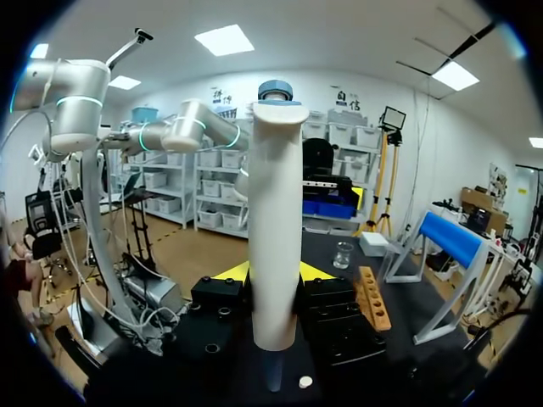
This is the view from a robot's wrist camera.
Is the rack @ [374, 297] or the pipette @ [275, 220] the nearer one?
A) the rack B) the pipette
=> B)
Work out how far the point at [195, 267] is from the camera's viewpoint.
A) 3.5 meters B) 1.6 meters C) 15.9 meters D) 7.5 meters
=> B)
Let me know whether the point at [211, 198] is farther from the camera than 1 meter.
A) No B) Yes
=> B)
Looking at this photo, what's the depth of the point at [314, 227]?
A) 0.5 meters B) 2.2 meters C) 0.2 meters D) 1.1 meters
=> B)
